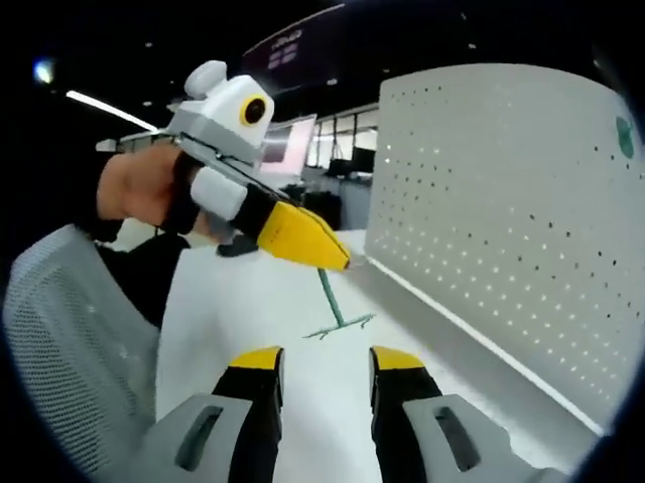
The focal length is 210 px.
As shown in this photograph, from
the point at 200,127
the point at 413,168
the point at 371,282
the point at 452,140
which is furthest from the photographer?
the point at 371,282

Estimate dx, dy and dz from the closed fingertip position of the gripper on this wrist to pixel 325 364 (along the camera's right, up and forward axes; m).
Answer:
(-0.013, -0.066, 0.072)

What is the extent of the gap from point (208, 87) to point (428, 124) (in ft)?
0.947

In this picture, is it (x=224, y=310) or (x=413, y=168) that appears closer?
(x=224, y=310)

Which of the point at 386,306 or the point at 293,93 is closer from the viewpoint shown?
the point at 386,306

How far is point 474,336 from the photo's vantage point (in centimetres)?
22.6

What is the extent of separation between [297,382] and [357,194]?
220.4 cm

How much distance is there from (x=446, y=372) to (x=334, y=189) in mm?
2502

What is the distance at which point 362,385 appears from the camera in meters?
0.175

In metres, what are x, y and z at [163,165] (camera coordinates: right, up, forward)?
(-0.124, 0.064, 0.119)

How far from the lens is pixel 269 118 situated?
156 millimetres

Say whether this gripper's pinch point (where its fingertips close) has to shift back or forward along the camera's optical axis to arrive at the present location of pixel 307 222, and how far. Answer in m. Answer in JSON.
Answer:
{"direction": "back", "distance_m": 0.020}

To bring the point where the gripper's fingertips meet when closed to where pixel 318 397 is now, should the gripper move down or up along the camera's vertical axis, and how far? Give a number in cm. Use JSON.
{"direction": "down", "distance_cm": 8.2}

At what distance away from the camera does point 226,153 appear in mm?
144

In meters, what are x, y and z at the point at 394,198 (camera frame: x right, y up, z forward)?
(0.117, 0.086, 0.349)

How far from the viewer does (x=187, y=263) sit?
365 millimetres

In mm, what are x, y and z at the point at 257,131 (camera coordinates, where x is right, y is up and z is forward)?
(-58, 99, 153)

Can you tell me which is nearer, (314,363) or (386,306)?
(314,363)

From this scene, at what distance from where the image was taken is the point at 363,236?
0.565m

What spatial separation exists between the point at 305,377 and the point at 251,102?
0.247 meters

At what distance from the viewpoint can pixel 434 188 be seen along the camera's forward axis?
27.0 cm

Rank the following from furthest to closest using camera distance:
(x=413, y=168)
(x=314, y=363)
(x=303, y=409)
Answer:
1. (x=413, y=168)
2. (x=314, y=363)
3. (x=303, y=409)

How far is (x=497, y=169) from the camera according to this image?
179mm

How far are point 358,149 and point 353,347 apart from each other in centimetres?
279.0

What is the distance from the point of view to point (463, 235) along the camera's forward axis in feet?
0.792

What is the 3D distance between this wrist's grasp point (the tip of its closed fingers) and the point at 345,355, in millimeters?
105

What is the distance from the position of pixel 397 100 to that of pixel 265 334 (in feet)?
1.357
